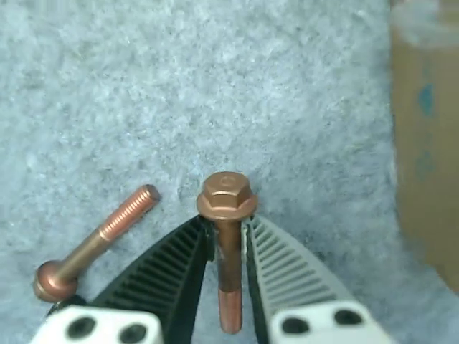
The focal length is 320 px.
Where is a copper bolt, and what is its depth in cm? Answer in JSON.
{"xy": [56, 282], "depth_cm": 14.8}
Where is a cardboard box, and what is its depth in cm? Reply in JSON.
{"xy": [424, 25], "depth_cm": 9.3}
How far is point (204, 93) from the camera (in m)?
0.13
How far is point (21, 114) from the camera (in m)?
0.14
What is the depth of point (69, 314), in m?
0.07
